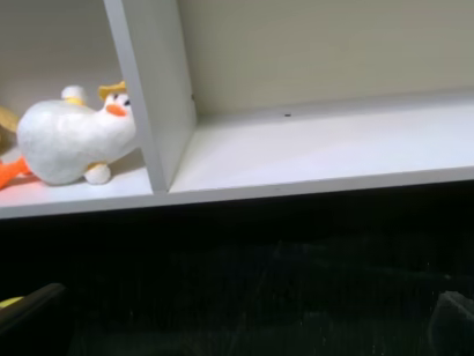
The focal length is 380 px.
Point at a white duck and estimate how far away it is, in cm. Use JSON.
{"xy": [75, 139], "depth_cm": 31.8}
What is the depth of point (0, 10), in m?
0.403
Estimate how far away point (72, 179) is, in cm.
34.1
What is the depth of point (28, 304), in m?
0.082
